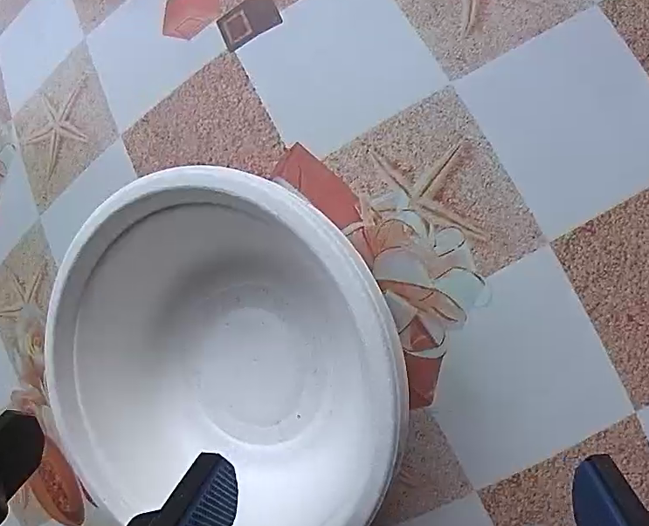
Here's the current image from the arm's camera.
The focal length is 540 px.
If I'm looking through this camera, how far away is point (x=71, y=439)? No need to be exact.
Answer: 17 cm
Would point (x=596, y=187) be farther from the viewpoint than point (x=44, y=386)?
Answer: no
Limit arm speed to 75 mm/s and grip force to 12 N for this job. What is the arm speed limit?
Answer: 75 mm/s
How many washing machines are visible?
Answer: None
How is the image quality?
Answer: Slightly soft, evenly lit
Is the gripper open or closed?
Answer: Open
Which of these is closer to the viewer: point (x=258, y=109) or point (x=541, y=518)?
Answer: point (x=541, y=518)
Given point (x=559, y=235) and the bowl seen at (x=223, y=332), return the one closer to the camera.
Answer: point (x=559, y=235)
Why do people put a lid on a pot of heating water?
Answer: A lid traps heat so the water boils faster.
